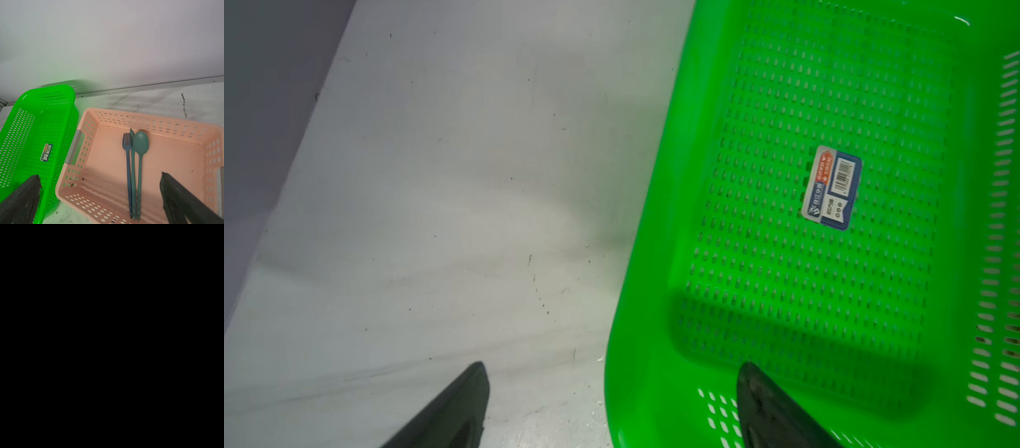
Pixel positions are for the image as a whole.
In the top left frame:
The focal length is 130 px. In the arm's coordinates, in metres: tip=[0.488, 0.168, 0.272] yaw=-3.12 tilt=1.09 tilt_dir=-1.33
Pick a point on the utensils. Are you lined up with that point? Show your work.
Utensils: pixel (133, 170)
Where the gripper would land, going straight down: (137, 191)
Gap right in the picture ≈ -0.004 m
Gap up in the picture ≈ 0.040 m
Picture right, in the arm's axes = (cos(yaw), sin(yaw)) = (cos(-3.12), sin(-3.12)) = (-1.000, -0.022)
Picture up, in the arm's axes = (-sin(yaw), cos(yaw)) = (0.022, -1.000)
Move = gap right × picture right + gap up × picture up = -0.004 × (-1.000, -0.022) + 0.040 × (0.022, -1.000) = (0.005, -0.040) m
Target = tip + move = (0.488, 0.168) + (0.005, -0.040) = (0.493, 0.128) m
Distance to move = √(0.005² + (-0.040)²) = 0.040 m
Lined up (within 0.02 m)? 0.040 ≥ 0.02, so no
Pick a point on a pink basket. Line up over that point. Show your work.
Pink basket: pixel (153, 120)
Where the gripper would land, going straight down: (137, 191)
Gap right in the picture ≈ 0.064 m
Gap up in the picture ≈ 0.124 m
Picture right, in the arm's axes = (cos(yaw), sin(yaw)) = (cos(-3.12), sin(-3.12)) = (-1.000, -0.022)
Picture up, in the arm's axes = (-sin(yaw), cos(yaw)) = (0.022, -1.000)
Move = gap right × picture right + gap up × picture up = 0.064 × (-1.000, -0.022) + 0.124 × (0.022, -1.000) = (-0.061, -0.125) m
Target = tip + move = (0.488, 0.168) + (-0.061, -0.125) = (0.427, 0.043) m
Distance to move = √((-0.061)² + (-0.125)²) = 0.139 m
Lined up before the move (within 0.02 m)? 0.139 ≥ 0.02, so no
